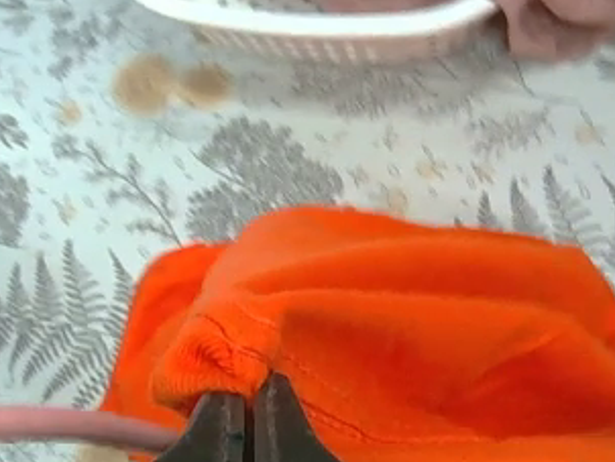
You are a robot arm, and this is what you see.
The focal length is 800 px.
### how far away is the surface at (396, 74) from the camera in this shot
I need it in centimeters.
48.4

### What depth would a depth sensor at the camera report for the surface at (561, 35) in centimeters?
45.1

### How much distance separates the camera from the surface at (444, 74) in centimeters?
47.9

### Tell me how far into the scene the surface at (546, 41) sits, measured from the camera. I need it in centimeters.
44.7

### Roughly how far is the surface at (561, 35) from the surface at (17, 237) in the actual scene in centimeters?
34.3

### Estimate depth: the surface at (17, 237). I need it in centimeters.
49.9

